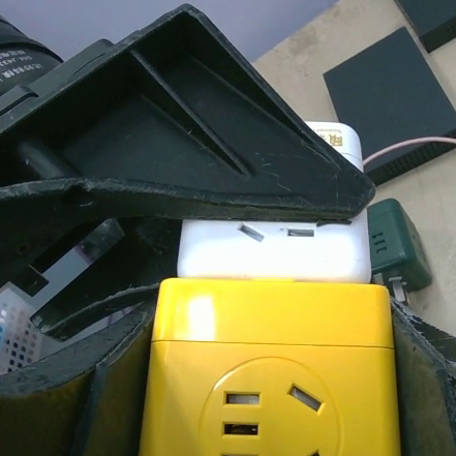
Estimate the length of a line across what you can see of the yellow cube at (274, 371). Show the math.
Actual size ≈ 5.5 cm
Edge pixels: (149, 371), (394, 371)
Apparent size = 394 - 149 = 245 px
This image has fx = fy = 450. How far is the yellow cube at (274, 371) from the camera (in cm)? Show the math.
Depth = focal length · actual size / apparent size = 450 · 5.5 / 245 = 10.1 cm
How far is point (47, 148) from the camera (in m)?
0.12
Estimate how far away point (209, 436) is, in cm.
9.4
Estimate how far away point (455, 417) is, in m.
0.07
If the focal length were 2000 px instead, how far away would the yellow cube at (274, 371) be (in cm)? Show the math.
Depth = focal length · actual size / apparent size = 2000 · 5.5 / 245 = 44.9 cm
